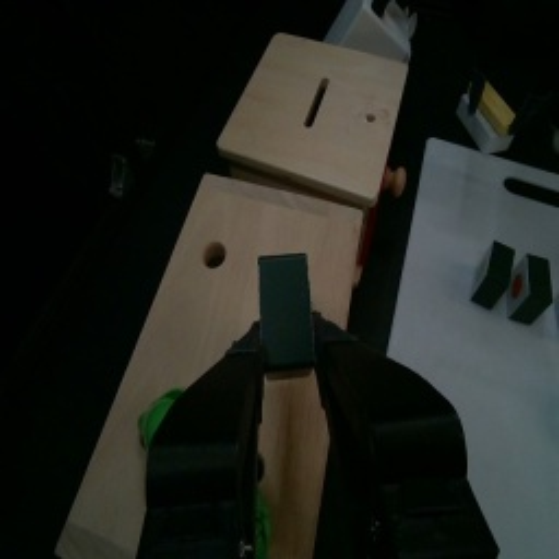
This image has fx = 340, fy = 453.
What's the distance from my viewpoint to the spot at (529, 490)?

Roughly 27.2cm from the viewpoint.

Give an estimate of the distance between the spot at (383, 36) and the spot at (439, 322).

Just about 24.0cm.

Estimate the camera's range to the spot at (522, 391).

30.2cm or so.

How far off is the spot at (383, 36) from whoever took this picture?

Estimated at 37.3cm.

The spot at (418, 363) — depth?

I'd estimate 31.8cm.

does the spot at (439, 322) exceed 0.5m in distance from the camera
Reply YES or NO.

NO

